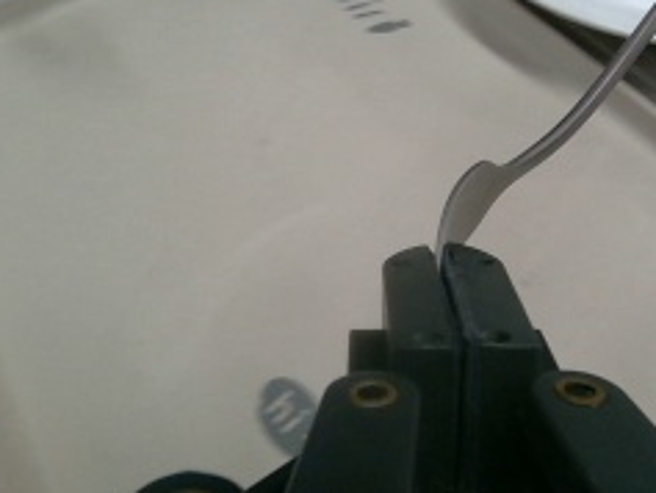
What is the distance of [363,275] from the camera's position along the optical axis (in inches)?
8.65

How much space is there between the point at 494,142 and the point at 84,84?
190mm

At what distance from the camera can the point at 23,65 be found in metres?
0.306

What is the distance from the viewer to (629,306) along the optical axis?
0.199 m

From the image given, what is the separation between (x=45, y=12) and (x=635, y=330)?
317 millimetres

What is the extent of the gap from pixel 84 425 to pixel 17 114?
0.157 m

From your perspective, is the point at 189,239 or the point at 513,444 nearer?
the point at 513,444

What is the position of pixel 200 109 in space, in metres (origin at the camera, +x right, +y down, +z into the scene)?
(-0.056, -0.061, 0.276)

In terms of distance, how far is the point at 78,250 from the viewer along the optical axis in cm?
24.2

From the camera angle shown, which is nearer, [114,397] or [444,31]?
[114,397]

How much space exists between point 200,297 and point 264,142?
0.075 meters

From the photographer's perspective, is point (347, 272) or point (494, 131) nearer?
point (347, 272)

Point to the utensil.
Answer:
(574,120)

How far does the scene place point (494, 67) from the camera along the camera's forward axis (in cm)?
26.8

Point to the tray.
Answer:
(145,209)

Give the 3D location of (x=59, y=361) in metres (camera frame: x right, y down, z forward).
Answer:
(-0.093, 0.040, 0.217)

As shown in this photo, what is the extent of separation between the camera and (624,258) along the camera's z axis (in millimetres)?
209

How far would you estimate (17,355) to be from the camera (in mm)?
221

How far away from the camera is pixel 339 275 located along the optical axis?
22.1 centimetres
